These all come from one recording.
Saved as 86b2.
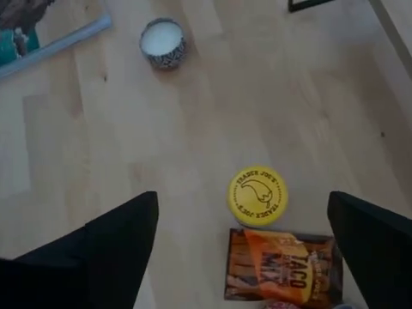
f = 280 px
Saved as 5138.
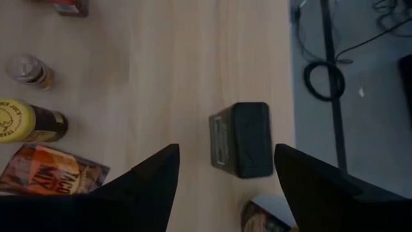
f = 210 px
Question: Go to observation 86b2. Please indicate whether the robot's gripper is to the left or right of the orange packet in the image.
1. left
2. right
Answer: 1.

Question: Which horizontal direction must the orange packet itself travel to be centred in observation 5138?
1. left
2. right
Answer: 2.

